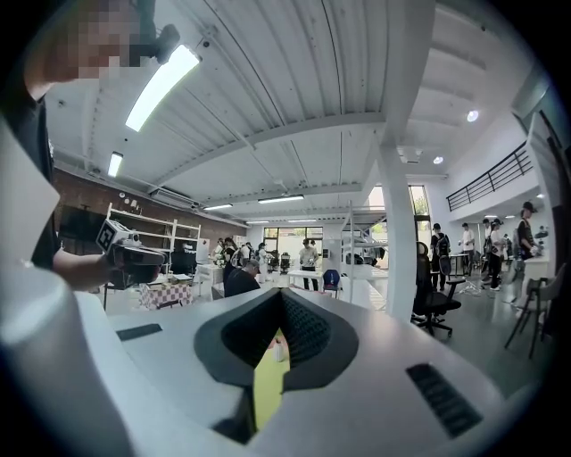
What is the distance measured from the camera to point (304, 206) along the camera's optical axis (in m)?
4.862

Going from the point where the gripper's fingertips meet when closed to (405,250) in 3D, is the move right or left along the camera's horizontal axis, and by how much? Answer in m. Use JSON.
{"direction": "right", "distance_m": 1.296}

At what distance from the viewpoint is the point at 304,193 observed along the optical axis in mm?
3360

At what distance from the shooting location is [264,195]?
3.741 meters

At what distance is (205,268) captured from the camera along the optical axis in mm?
2899

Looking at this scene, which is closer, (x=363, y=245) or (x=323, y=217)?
(x=363, y=245)

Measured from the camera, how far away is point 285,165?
2.506 m

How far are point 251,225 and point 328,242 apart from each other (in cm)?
322.1

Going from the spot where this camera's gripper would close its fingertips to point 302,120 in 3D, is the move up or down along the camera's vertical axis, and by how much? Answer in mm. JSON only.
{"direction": "up", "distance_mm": 1354}

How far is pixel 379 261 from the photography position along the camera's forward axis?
18.296ft

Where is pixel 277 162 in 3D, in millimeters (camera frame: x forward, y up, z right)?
(2407, 1177, -81)

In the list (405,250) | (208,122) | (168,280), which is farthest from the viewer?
(168,280)

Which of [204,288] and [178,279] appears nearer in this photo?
[178,279]

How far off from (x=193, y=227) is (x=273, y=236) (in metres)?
3.036

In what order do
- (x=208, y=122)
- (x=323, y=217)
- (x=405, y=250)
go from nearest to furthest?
(x=405, y=250)
(x=208, y=122)
(x=323, y=217)

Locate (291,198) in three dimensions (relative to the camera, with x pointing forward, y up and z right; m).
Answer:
(3.137, 0.611, 0.213)

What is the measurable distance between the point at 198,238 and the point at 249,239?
198.5cm

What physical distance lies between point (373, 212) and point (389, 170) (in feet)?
2.046

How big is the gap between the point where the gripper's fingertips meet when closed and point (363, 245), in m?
1.868

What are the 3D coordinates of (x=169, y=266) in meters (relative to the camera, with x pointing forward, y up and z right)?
(3.218, -1.243, -3.346)

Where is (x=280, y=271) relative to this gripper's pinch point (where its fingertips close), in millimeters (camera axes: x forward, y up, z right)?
(5045, -1812, -58)

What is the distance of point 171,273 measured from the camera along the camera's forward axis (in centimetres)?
184.9

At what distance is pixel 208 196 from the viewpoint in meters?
4.100

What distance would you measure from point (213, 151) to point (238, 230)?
459.6 cm

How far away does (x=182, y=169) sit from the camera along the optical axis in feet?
7.471

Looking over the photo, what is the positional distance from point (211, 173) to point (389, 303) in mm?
3800

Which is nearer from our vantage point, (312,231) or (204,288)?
(204,288)
